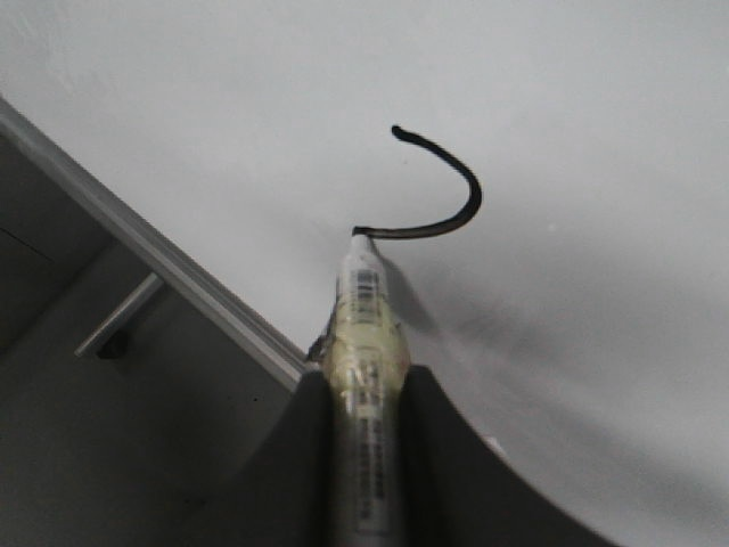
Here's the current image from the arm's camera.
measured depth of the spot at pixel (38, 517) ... 1054 mm
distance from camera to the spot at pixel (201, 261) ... 235 mm
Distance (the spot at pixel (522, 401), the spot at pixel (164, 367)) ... 1090 mm
